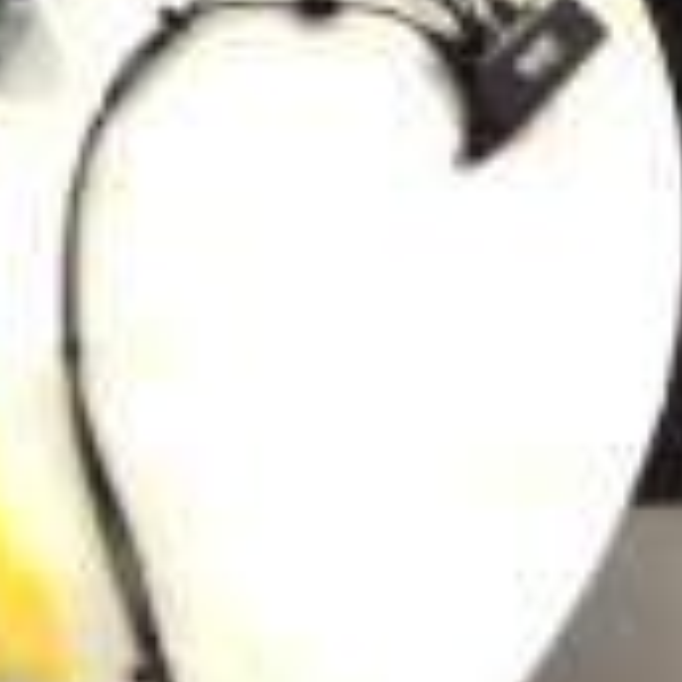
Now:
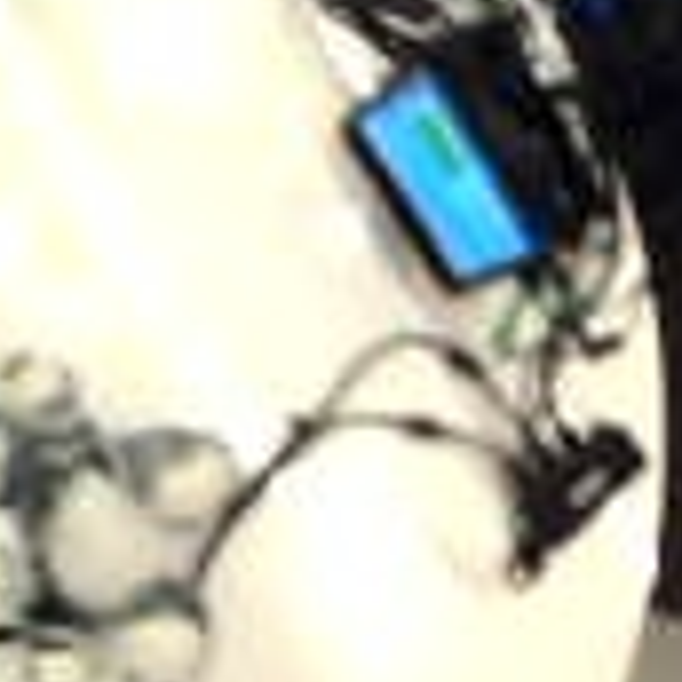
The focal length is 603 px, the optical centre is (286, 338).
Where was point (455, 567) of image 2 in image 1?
[385, 157]
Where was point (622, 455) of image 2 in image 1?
[584, 27]
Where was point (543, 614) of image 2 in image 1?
[534, 244]
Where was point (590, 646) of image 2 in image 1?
[620, 314]
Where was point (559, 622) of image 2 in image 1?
[561, 263]
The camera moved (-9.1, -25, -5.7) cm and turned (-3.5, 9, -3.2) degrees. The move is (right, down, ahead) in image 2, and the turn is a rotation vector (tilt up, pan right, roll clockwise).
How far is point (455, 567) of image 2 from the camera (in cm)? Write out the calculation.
Match in image 1: (385, 157)
Lens distortion: too large to triangulate
Estimated depth ≈ 34.3 cm
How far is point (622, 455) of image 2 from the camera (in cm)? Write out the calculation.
Match in image 1: (584, 27)
Lens distortion: too large to triangulate
Estimated depth ≈ 34.6 cm
